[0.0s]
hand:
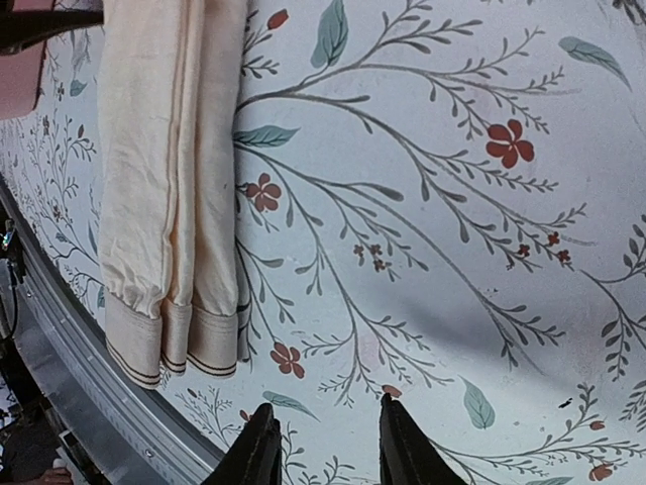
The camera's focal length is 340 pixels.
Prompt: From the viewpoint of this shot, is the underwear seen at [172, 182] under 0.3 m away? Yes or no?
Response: Yes

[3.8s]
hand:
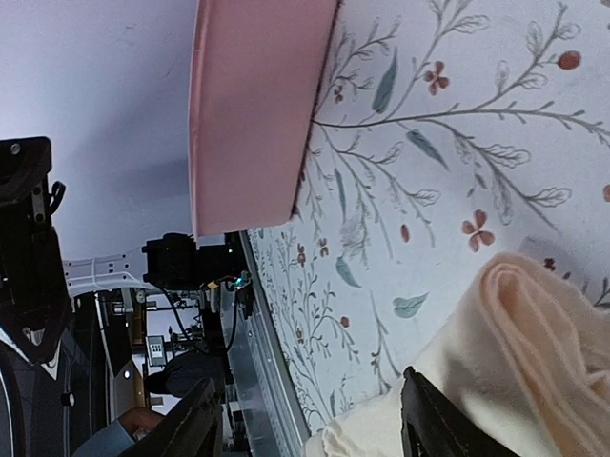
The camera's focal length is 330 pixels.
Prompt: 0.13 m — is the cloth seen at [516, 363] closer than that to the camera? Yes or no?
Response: Yes

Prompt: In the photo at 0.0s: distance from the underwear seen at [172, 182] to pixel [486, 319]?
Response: Roughly 0.121 m

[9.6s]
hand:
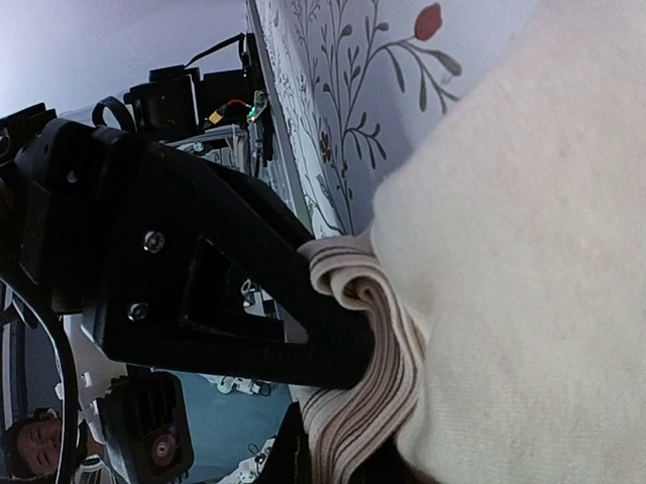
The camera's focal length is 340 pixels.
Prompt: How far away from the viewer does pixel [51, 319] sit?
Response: Roughly 0.083 m

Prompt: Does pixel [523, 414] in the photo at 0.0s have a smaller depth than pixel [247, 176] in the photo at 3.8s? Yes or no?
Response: Yes

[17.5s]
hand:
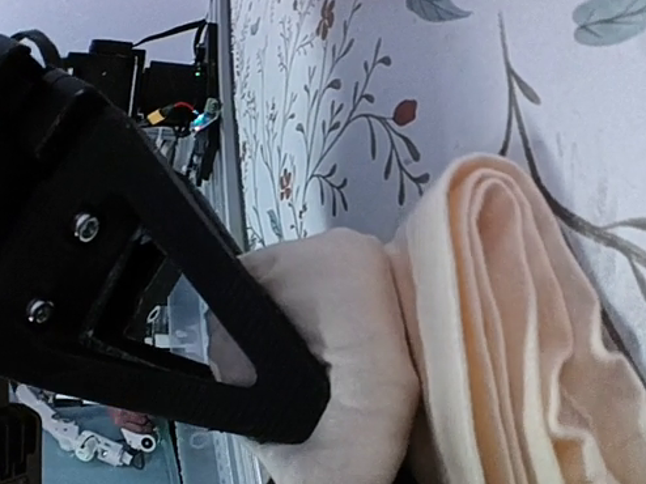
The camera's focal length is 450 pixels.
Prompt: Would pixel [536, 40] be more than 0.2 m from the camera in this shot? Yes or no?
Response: No

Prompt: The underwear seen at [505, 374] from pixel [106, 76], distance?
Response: Roughly 0.404 m

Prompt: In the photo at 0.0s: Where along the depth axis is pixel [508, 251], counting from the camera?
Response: Roughly 0.095 m

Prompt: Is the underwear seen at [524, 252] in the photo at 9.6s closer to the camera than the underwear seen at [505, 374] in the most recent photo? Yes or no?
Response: Yes

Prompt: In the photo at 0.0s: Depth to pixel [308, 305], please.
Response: Roughly 0.134 m

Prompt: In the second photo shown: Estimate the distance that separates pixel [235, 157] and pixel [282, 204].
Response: Roughly 0.062 m

